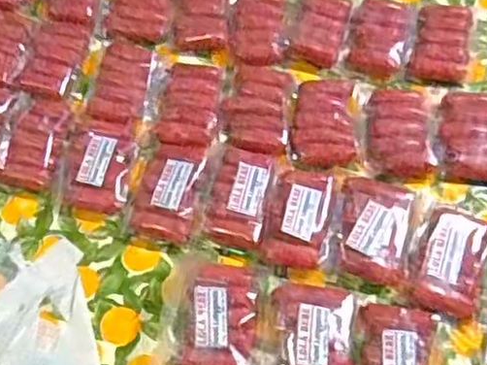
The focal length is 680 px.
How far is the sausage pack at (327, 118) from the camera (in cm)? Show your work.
Opposite edges: (323, 78), (323, 168)
Real span ≈ 12.0 cm
Apparent span = 168 - 78 = 90 px
Depth = focal length * real span / apparent span = 680 * 12.0 / 90 = 90.7 cm
